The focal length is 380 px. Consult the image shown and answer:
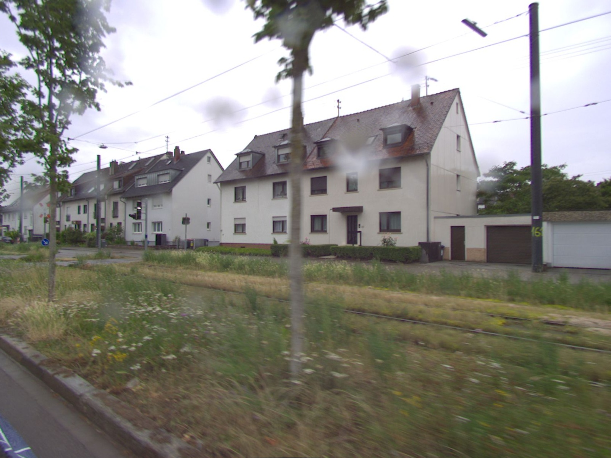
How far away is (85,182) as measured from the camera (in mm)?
61805

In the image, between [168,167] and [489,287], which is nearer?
[489,287]

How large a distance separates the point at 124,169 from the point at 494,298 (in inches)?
2292

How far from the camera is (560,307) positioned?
824 cm

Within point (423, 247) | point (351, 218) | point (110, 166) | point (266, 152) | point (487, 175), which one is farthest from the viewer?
point (110, 166)

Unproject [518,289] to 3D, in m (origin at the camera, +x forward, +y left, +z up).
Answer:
(9.39, -5.13, -1.43)

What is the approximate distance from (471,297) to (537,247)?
9.06m

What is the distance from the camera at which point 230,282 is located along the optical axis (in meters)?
11.9

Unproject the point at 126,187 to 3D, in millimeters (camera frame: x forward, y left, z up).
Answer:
(48340, 23106, 5118)

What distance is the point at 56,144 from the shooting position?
21.3 ft

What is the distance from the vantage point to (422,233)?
2332cm

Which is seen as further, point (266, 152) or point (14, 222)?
point (14, 222)

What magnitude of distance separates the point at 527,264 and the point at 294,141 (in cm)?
2131

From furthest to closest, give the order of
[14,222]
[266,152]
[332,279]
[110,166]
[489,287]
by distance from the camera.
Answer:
[14,222], [110,166], [266,152], [332,279], [489,287]

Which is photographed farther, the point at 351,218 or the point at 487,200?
the point at 487,200

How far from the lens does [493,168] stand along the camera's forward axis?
3109 centimetres

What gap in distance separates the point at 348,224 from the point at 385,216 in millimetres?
2850

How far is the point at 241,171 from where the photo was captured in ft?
113

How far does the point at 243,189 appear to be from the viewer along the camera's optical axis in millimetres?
33714

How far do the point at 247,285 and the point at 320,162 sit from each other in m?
18.4

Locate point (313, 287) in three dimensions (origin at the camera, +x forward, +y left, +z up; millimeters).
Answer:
(11270, -227, -1680)

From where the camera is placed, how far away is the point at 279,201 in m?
30.8

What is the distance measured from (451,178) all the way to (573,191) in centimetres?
671
